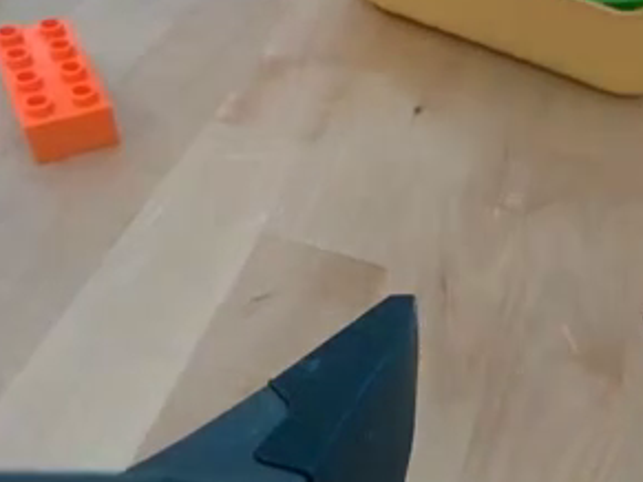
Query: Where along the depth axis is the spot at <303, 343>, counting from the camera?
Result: The depth is 25.1 cm.
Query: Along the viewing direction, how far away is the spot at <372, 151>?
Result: I'd say 31.2 cm.
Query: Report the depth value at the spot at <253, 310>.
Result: Looks like 26.0 cm.
